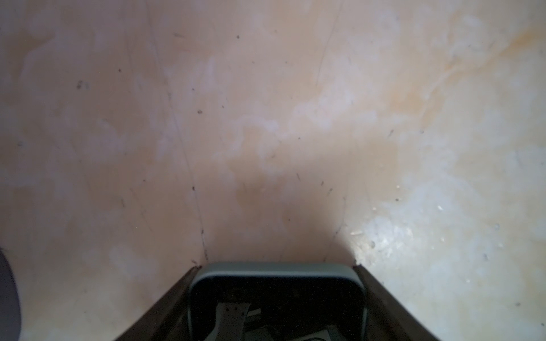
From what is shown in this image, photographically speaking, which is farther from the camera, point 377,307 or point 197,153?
point 197,153

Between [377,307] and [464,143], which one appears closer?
[377,307]

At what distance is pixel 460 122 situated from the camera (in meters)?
0.091

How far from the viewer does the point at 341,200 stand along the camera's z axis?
9.5 cm

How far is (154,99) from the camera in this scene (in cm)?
9.2

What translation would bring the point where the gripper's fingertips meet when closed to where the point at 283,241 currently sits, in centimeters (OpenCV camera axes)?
(0.5, -1.6, 0.3)

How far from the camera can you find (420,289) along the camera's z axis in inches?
3.87

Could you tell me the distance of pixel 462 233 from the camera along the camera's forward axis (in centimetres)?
9.6

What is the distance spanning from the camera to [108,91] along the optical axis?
9.2 centimetres

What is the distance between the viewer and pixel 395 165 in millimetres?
93

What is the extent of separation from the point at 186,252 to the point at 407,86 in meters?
0.132

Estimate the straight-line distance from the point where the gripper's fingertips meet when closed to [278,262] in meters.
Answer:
0.008

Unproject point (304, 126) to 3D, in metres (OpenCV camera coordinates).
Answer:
(0.014, -0.019, 0.092)

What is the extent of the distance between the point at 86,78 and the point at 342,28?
0.404 feet

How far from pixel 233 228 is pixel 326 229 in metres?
0.047

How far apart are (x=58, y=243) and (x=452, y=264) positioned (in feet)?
0.658

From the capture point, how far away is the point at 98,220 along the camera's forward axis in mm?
97

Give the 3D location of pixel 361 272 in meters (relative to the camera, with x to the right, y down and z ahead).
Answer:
(0.038, 0.044, 0.087)

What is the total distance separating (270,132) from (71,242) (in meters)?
0.114

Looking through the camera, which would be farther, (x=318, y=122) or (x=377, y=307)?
(x=318, y=122)

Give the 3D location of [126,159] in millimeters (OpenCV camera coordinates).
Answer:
(-74, -4, 94)

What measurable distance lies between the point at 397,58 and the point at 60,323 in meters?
0.212

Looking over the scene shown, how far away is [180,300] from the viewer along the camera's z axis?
0.074m

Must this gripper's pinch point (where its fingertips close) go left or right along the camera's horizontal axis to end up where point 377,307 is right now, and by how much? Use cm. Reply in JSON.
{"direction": "right", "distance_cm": 3.8}

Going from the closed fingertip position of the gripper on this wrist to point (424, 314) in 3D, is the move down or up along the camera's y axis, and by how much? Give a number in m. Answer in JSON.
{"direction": "down", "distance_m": 0.020}
